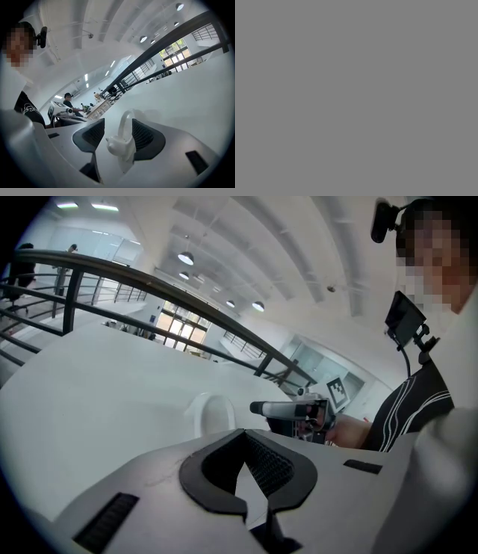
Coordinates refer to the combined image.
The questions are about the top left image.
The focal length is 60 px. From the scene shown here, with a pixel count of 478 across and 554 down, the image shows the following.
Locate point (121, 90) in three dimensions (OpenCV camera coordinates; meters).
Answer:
(0.074, -0.058, 1.097)

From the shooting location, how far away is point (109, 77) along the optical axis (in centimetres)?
568.2

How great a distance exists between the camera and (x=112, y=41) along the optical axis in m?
3.204

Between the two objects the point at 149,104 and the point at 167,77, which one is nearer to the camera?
the point at 149,104

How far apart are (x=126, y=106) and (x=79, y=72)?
2728 millimetres

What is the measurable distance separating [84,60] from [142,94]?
3083 mm

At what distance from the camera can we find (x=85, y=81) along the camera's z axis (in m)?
4.649

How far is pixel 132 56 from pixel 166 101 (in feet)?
19.226

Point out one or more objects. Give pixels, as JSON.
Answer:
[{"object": "knob", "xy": [119, 143]}]

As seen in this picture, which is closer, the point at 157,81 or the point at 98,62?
the point at 157,81

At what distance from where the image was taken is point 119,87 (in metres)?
1.097

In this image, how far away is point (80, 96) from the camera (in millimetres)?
4972

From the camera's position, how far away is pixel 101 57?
275.6cm

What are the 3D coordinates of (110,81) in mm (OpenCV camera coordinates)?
(-813, -1163, 5772)

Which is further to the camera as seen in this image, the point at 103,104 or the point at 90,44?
the point at 90,44

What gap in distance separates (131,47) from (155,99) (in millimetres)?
5756

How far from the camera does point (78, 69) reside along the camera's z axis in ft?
7.039

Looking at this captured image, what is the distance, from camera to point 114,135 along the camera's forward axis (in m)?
0.227
